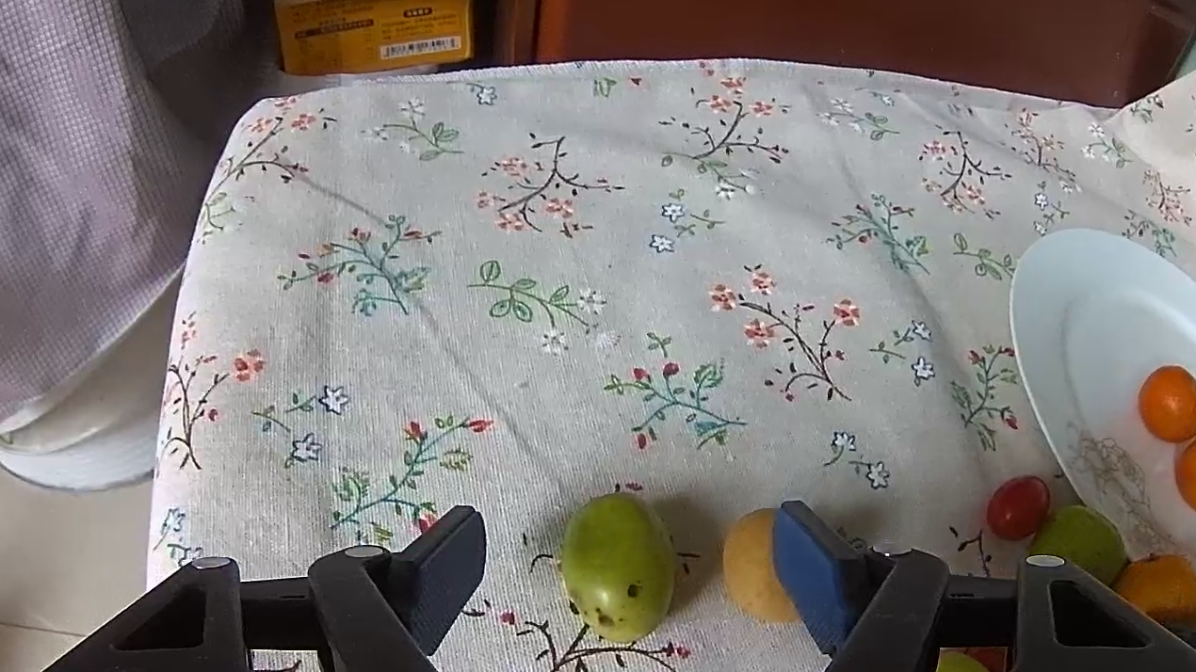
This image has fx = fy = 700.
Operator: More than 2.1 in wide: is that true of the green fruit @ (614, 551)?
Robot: no
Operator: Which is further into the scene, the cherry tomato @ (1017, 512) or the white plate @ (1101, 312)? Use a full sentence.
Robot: Between the cherry tomato @ (1017, 512) and the white plate @ (1101, 312), the object deeper in the scene is the white plate.
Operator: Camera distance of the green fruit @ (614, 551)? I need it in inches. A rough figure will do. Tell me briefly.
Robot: The green fruit @ (614, 551) sits 6 in from the camera.
